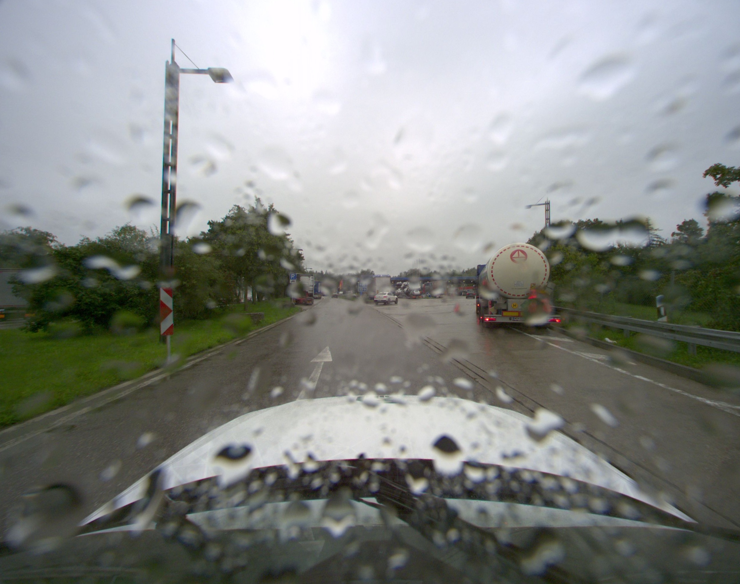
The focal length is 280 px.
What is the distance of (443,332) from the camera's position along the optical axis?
10307 mm

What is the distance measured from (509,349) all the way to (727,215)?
28.5ft

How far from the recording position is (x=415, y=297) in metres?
58.0

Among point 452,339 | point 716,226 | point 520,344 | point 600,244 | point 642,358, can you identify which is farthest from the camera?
point 600,244

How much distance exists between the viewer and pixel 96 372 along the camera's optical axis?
200 inches

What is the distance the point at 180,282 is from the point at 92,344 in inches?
202

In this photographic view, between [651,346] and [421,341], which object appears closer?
[651,346]

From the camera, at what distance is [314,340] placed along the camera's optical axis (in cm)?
898

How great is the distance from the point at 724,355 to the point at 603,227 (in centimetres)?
4823

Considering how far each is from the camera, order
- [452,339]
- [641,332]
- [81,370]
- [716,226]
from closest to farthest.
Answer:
[81,370] → [641,332] → [452,339] → [716,226]

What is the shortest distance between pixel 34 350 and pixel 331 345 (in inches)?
303

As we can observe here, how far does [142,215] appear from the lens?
5.55 meters

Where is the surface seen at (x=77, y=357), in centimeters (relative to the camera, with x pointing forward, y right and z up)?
(670, -720, -159)

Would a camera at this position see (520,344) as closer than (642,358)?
No

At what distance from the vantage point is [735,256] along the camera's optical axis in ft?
29.4

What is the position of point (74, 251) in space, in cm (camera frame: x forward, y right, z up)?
(1070, -1163, 151)

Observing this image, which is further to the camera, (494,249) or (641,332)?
(494,249)

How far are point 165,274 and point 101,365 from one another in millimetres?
8096

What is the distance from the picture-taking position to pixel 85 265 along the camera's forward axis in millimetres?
9936

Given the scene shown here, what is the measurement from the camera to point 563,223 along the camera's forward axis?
38307mm

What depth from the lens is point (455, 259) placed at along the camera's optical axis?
10662 mm

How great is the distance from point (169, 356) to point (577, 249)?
1701 inches

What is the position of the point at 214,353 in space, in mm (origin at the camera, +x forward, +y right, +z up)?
(6114, -3542, -1375)
